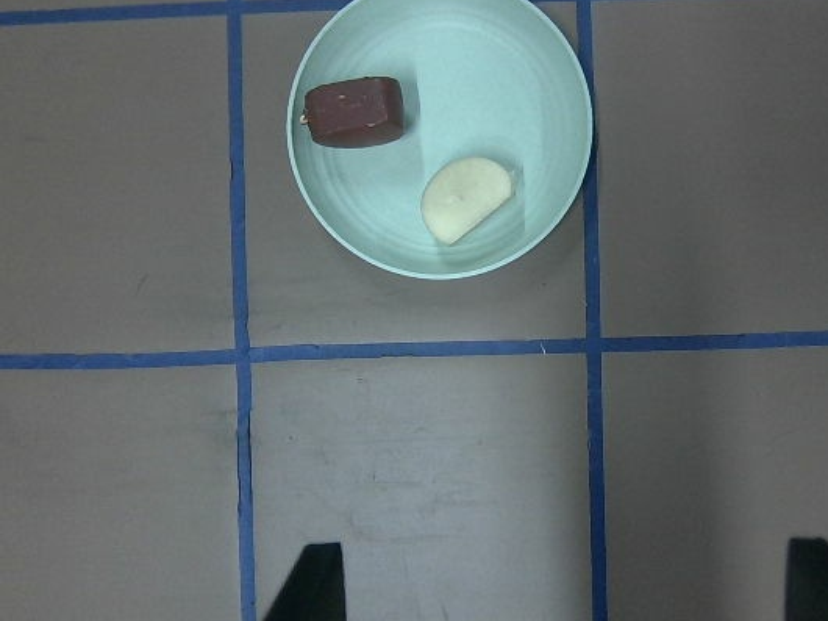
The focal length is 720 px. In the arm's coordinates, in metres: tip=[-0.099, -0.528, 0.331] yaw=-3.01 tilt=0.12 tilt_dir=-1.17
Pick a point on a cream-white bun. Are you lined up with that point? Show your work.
Cream-white bun: pixel (467, 201)
Spot straight below the gripper: (539, 388)
Offset right in the image: about -0.048 m
Offset up in the image: about 0.128 m
Image right, in the arm's axes = (cos(yaw), sin(yaw)) = (cos(-3.01), sin(-3.01)) = (-0.991, -0.131)
Image up, in the arm's axes = (-sin(yaw), cos(yaw)) = (0.131, -0.991)
Move = offset right * image right + offset up * image up = -0.048 * (-0.991, -0.131) + 0.128 * (0.131, -0.991) = (0.064, -0.121) m
Target = tip + move = (-0.099, -0.528) + (0.064, -0.121) = (-0.035, -0.649) m
Distance to move = sqrt(0.064^2 + (-0.121)^2) = 0.137 m
Lined up (within 0.02 m)? 0.137 >= 0.02, so no
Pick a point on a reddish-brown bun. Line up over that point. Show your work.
Reddish-brown bun: pixel (355, 111)
Spot straight below the gripper: (539, 388)
Offset right in the image: about -0.115 m
Offset up in the image: about 0.180 m
Image right, in the arm's axes = (cos(yaw), sin(yaw)) = (cos(-3.01), sin(-3.01)) = (-0.991, -0.131)
Image up, in the arm's axes = (-sin(yaw), cos(yaw)) = (0.131, -0.991)
Move = offset right * image right + offset up * image up = -0.115 * (-0.991, -0.131) + 0.180 * (0.131, -0.991) = (0.138, -0.163) m
Target = tip + move = (-0.099, -0.528) + (0.138, -0.163) = (0.039, -0.691) m
Distance to move = sqrt(0.138^2 + (-0.163)^2) = 0.214 m
Already lined up (within 0.02 m)? 0.214 >= 0.02, so no
